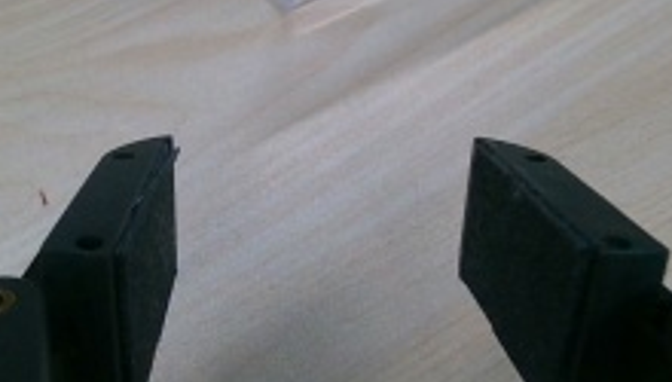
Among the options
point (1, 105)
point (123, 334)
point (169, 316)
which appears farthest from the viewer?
point (1, 105)

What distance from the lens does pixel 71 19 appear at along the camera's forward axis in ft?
0.55

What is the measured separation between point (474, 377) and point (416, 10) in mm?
96

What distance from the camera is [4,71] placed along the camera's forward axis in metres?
0.16

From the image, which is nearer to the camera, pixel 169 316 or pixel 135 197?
pixel 135 197

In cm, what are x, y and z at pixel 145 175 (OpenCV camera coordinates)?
(-2.4, -0.2, 8.3)

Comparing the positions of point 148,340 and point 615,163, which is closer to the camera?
point 148,340

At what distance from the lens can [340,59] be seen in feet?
0.55

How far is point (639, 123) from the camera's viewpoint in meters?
0.17

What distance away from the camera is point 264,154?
0.15 m

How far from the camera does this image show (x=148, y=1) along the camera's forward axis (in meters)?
0.17

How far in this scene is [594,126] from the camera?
16.4cm

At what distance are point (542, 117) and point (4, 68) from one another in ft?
0.43

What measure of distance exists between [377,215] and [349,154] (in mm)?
17

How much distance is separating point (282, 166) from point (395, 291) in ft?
0.12

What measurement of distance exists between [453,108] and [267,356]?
75mm

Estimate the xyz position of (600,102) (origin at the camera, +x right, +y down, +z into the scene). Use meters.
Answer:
(0.064, -0.022, 0.168)

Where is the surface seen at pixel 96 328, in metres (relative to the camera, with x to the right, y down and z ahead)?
(-0.026, 0.015, 0.069)

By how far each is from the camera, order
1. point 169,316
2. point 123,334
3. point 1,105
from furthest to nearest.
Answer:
1. point 1,105
2. point 169,316
3. point 123,334

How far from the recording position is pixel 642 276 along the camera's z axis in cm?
6.8

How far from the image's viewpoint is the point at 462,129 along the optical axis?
16.0 centimetres

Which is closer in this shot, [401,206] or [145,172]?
[145,172]

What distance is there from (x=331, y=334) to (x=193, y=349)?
0.03 metres
